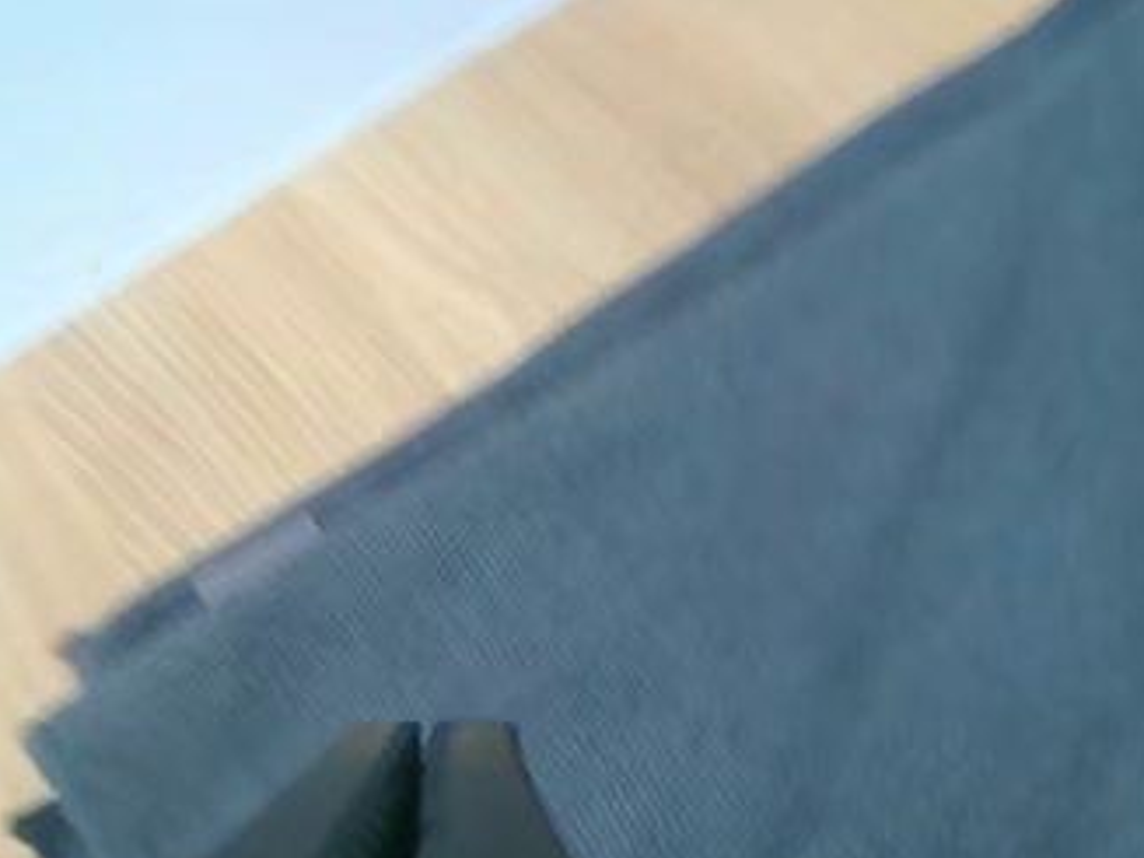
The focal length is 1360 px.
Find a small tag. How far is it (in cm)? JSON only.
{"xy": [236, 579], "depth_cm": 29.9}
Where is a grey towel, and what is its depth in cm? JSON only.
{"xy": [1019, 562], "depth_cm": 29.3}
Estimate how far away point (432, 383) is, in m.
0.351
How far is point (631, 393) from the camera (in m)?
0.321
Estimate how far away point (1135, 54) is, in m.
0.323
